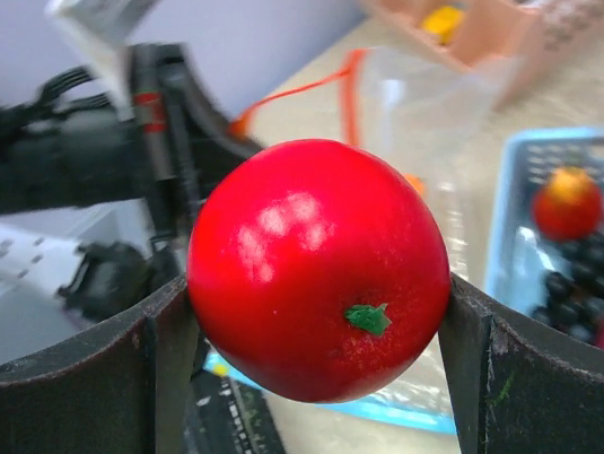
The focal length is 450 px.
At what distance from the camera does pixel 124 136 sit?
8.49 inches

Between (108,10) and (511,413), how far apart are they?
0.654 feet

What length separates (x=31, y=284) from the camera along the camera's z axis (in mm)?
445

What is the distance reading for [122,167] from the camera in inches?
9.21

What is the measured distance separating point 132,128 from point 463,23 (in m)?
0.434

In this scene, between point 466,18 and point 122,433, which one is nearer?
point 122,433

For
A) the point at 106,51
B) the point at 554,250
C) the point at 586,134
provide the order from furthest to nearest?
the point at 554,250
the point at 586,134
the point at 106,51

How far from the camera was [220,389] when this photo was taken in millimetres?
498

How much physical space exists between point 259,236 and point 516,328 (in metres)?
0.059

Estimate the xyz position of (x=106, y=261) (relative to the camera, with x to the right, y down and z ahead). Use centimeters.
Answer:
(-20.3, 3.6, 46.9)

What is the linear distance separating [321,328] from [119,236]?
69.0 cm

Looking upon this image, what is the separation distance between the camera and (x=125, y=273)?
474mm

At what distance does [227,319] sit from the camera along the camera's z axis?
10.7 centimetres

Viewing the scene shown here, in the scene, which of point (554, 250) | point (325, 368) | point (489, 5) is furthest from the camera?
point (489, 5)

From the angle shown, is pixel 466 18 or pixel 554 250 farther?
pixel 466 18

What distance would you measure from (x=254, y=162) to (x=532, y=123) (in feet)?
1.485

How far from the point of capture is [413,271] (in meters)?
0.107

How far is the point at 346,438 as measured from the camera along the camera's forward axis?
0.412m

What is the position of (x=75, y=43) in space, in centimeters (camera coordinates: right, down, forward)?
(-9.3, -7.5, 18.5)

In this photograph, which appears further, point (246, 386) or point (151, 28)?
point (151, 28)

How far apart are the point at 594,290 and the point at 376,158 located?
0.313 m

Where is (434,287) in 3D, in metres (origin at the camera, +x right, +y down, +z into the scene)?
(0.034, 0.016, 0.112)

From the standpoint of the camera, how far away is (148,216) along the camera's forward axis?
248mm
